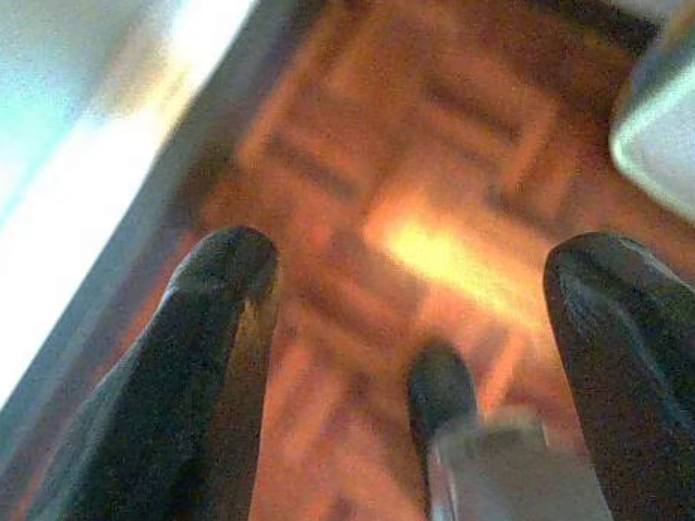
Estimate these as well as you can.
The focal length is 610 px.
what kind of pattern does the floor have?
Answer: it has a parquet-like pattern of short strips set at angles to each other.
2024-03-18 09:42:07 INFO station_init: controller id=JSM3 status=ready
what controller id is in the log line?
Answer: it's JSM3
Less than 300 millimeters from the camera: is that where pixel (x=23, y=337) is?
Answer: no
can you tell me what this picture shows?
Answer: it's a blurry view past dark gripper fingers down to a reddish-brown patterned floor with a bright glare on it, a pale surface on the left and a few partly visible objects around.
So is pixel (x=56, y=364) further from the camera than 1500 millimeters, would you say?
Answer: no
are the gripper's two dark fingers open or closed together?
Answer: they're open, with a wide gap between them.
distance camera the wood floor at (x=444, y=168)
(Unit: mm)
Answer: 682
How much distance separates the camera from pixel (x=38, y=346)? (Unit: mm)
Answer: 586
